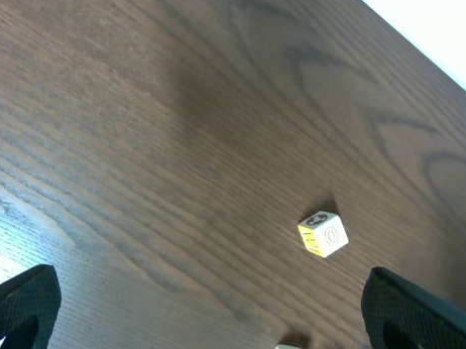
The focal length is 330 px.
teleop check: sideways distance from claw to the block at (321, 228)? Tell me briefly. -> From here, 4.1 in to the right.
Along the gripper's forward direction, how far do the fingertips have left to the block at (321, 228)? Tell me briefly. -> Roughly 7.0 in.
